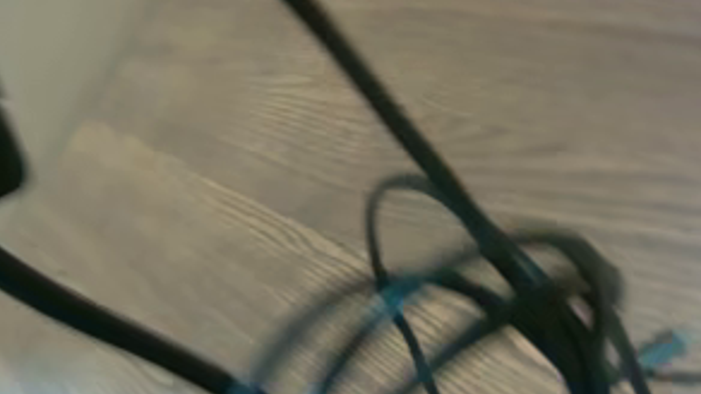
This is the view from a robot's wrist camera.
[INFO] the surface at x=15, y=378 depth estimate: 77 centimetres
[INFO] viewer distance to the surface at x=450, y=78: 63 centimetres
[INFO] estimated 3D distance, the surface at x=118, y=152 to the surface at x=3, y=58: 20 centimetres
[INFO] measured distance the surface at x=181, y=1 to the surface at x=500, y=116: 57 centimetres
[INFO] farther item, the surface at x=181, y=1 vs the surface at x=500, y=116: the surface at x=181, y=1
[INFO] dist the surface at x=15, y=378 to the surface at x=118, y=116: 34 centimetres
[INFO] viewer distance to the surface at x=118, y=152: 89 centimetres
